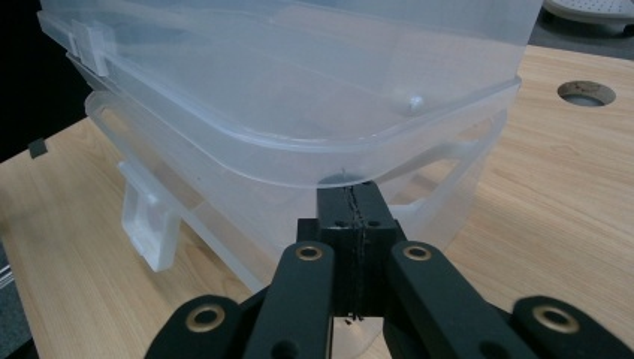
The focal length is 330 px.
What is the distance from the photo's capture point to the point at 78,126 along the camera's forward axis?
0.489m

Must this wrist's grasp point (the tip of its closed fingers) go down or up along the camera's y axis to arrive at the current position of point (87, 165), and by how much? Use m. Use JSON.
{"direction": "up", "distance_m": 0.024}

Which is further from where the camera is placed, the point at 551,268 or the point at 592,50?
the point at 592,50

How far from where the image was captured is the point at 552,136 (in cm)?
30.8

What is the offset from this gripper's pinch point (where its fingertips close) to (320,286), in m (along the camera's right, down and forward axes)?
(-0.008, 0.014, -0.049)

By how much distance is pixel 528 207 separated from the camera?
0.856 ft

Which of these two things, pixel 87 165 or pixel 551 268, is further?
pixel 87 165

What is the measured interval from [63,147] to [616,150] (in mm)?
642

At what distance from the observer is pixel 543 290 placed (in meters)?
0.215

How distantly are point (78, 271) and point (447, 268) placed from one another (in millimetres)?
338

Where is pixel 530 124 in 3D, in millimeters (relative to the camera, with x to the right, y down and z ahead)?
(215, -55, 326)

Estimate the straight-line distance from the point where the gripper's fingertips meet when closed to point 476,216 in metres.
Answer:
0.195

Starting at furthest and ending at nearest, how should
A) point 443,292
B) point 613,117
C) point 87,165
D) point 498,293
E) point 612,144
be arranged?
point 87,165
point 613,117
point 612,144
point 498,293
point 443,292

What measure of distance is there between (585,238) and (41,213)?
0.517m

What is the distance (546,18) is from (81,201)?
2107mm

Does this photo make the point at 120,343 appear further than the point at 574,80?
No

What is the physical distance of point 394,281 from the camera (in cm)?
7.1

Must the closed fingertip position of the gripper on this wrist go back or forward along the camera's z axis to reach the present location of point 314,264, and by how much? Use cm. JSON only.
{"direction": "back", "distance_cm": 4.2}

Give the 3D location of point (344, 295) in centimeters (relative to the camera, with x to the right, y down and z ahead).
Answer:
(0.7, 3.0, 8.3)

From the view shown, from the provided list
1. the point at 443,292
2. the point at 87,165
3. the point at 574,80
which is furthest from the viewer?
the point at 87,165

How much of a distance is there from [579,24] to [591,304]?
1.914 metres

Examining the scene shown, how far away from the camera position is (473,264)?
0.236m

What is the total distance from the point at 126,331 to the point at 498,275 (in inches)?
10.92

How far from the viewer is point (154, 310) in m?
0.254

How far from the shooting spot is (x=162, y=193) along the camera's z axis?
0.686 ft

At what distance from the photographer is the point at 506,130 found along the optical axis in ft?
1.066

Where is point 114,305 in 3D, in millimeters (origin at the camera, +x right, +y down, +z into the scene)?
(-164, 103, 262)
